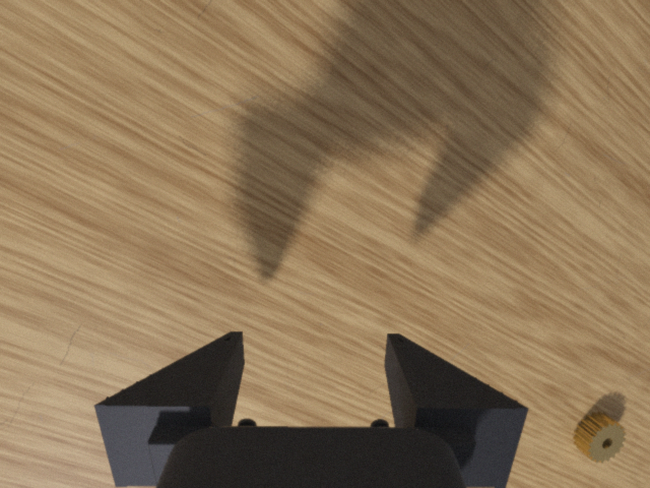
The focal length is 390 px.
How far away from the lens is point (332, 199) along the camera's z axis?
0.553 feet

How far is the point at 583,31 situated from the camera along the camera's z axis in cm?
17.8

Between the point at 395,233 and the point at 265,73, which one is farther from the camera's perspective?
the point at 395,233

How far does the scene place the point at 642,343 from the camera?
0.768 ft

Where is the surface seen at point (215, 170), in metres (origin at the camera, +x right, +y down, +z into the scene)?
(-0.044, -0.029, 0.155)

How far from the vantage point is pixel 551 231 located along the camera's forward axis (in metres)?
0.20

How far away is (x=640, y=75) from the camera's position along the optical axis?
190mm

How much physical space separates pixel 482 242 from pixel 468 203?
22 millimetres

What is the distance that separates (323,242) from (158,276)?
70 millimetres

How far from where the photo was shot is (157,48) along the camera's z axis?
0.14 m

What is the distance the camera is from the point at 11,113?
13.5 centimetres

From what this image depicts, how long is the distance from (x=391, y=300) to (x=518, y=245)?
0.07 m

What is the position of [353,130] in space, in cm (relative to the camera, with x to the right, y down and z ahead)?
(1.2, -4.8, 16.4)

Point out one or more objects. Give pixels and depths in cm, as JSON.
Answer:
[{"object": "gear", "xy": [599, 437], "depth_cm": 22.9}]

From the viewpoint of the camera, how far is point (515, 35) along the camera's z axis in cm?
17.1

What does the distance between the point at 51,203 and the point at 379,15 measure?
0.478 ft

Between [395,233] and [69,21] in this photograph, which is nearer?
[69,21]
